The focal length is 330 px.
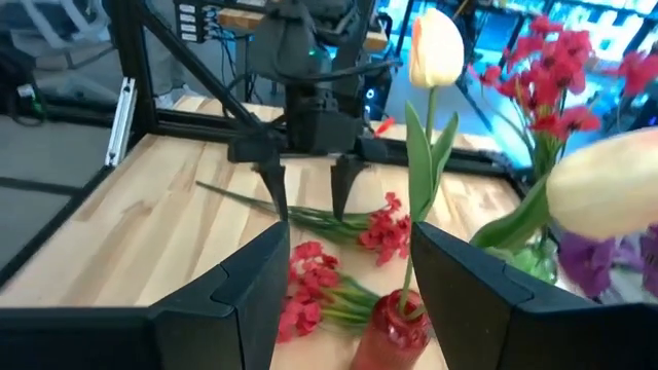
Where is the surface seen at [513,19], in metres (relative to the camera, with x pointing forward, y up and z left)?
(3.613, 1.775, -2.037)

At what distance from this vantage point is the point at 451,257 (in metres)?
0.080

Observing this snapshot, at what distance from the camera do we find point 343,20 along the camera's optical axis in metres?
0.359

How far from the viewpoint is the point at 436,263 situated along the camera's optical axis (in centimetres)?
8.8

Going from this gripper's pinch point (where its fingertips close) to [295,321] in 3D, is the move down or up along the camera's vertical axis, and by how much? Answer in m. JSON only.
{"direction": "down", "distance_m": 0.132}

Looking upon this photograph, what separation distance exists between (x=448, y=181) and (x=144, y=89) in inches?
23.05

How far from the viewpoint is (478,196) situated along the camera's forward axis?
0.622m

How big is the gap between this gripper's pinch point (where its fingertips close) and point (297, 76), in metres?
0.240

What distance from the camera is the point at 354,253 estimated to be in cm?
47.1

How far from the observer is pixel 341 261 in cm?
45.7

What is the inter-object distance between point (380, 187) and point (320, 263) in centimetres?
24.1

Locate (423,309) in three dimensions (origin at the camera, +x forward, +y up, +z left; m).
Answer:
(0.258, -0.100, -0.074)

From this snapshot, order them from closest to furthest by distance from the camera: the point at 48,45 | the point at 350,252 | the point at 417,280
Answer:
the point at 417,280 → the point at 350,252 → the point at 48,45

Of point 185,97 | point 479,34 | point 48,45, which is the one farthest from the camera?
point 479,34

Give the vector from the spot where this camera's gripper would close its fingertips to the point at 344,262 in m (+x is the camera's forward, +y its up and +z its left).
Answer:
(0.347, -0.092, -0.013)

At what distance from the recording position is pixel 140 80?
1.882ft

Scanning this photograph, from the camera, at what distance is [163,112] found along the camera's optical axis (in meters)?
0.665

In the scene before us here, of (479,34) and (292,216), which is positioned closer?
(292,216)

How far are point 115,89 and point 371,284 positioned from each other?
2.513 m

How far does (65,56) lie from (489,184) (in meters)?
2.626

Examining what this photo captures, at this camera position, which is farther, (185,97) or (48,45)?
(48,45)

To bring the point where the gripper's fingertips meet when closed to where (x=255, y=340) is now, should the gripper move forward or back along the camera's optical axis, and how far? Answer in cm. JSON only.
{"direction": "back", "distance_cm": 4.2}

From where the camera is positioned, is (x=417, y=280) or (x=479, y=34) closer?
(x=417, y=280)

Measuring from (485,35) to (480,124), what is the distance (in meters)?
1.458

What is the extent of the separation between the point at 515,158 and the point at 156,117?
73.8 cm

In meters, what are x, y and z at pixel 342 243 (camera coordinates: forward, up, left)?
(0.481, -0.089, -0.022)

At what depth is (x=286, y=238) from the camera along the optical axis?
3.64 inches
